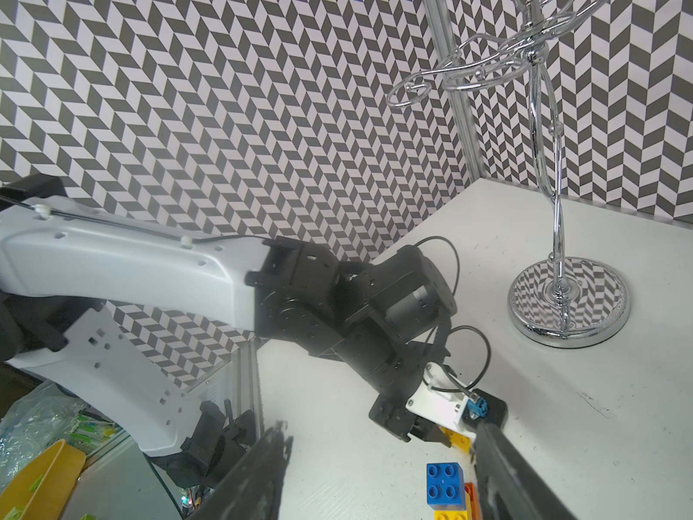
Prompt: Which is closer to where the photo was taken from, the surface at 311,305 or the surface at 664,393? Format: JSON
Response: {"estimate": "surface at 311,305"}

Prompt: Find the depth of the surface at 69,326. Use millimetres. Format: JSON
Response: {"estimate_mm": 279}

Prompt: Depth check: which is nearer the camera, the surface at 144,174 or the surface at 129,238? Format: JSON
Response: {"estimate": "surface at 129,238"}

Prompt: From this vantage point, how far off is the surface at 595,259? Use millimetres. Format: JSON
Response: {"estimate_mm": 411}

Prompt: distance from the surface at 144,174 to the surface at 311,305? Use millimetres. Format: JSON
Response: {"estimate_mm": 477}

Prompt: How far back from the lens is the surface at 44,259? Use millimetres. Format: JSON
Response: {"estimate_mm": 213}

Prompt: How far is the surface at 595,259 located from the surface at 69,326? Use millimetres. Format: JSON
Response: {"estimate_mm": 637}

